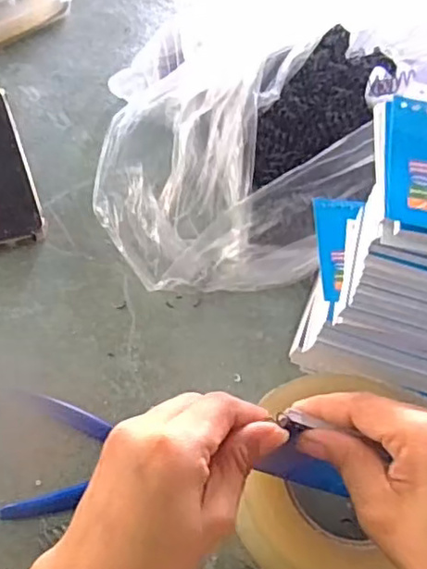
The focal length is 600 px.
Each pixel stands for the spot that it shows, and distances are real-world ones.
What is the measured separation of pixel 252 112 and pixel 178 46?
0.329ft

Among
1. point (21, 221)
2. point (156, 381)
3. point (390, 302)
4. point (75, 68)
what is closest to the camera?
point (390, 302)

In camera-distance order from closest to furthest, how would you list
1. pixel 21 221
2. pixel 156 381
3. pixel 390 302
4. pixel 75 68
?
pixel 390 302
pixel 156 381
pixel 21 221
pixel 75 68

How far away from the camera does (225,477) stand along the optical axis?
0.848 feet

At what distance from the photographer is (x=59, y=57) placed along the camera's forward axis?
0.598m

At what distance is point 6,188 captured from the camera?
48.8cm

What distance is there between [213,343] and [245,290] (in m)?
0.050

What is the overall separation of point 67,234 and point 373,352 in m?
0.250

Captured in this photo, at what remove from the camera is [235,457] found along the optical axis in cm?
26.3

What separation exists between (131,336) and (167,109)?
20.8 cm

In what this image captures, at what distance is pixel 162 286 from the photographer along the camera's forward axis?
17.91 inches

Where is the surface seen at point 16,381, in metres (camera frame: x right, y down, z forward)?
(-0.141, 0.070, 0.407)

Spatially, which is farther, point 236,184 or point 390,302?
point 236,184

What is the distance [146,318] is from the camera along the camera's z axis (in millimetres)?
455

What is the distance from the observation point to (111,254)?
1.575ft

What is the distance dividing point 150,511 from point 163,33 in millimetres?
450

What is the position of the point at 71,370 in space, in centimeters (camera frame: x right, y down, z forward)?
(-10.3, 6.3, 42.0)

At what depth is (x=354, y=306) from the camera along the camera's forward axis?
37.2 cm

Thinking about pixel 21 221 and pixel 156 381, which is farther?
pixel 21 221

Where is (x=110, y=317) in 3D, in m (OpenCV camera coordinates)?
(-0.080, 0.026, 0.451)

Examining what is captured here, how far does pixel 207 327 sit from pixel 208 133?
16.2 centimetres

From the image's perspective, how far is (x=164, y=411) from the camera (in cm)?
26.1
